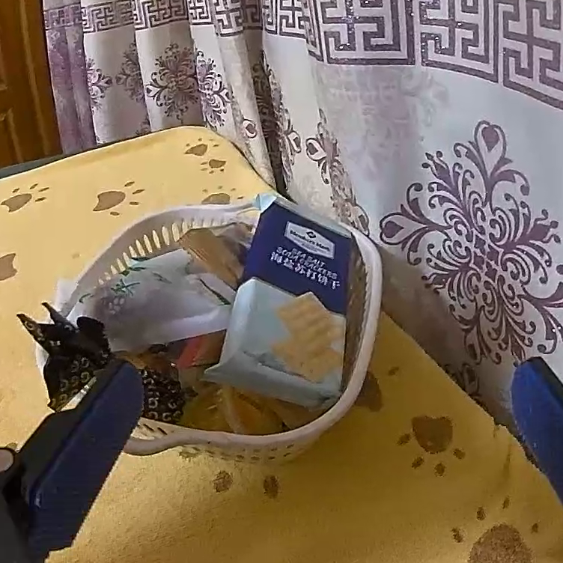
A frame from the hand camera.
Query: Which side of the frame, left or right, is free of the white plastic basket at (155, 235)? Format: JSON
Result: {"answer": "right"}
Query: Looking at a transparency of this image from its reverse side, is the white plastic basket at (155, 235) to the left or right? Format: JSON
Result: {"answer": "right"}
